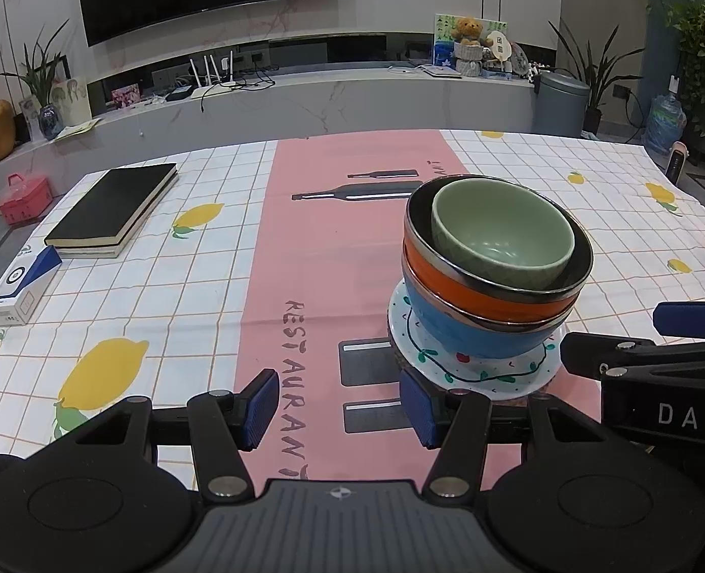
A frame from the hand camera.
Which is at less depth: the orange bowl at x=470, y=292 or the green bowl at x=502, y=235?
The orange bowl.
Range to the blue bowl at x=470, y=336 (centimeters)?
Around 21.3cm.
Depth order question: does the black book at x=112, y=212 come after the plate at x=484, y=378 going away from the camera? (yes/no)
Yes.
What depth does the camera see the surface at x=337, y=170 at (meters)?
Around 0.535m.
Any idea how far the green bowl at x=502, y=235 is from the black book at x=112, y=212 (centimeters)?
Around 47.6cm.
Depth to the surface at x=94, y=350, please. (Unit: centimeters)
Around 29.7cm.
